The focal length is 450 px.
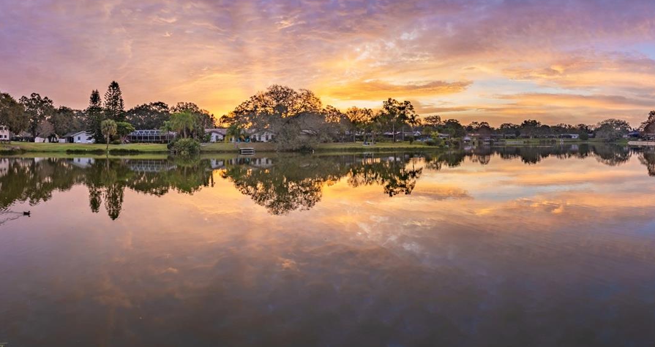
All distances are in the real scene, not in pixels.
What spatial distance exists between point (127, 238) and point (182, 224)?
2.58 metres

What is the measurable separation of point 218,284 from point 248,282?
71cm

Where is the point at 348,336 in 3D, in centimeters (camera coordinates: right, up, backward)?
(40, -295, -836)

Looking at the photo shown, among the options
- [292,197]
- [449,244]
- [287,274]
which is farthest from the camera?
[292,197]

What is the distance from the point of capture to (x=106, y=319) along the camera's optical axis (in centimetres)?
922

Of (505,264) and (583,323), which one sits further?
(505,264)

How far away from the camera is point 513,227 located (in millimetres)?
17026

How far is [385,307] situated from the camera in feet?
31.6

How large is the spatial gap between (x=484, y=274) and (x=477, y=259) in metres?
1.40

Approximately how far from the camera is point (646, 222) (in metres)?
18.1

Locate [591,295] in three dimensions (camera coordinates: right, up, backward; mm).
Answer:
(5964, -2721, -10114)

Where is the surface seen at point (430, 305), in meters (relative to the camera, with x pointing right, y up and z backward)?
(2.21, -2.78, -9.65)

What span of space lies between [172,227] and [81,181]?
2007cm

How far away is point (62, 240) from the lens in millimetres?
15743

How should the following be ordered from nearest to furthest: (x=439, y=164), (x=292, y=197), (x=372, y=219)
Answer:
1. (x=372, y=219)
2. (x=292, y=197)
3. (x=439, y=164)

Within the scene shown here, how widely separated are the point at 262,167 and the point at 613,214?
34.9 m

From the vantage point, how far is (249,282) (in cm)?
1113

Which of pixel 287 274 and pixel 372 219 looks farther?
pixel 372 219

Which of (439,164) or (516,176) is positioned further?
(439,164)

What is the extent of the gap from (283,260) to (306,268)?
41.6 inches

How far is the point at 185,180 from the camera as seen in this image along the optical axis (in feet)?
113

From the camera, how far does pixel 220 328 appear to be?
8715 mm

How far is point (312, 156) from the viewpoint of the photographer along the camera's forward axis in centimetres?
7040
